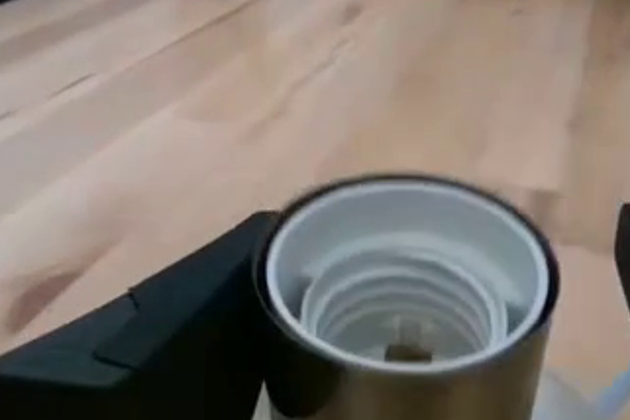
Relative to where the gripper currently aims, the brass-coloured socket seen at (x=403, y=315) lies 0.01 m left and 0.00 m down.
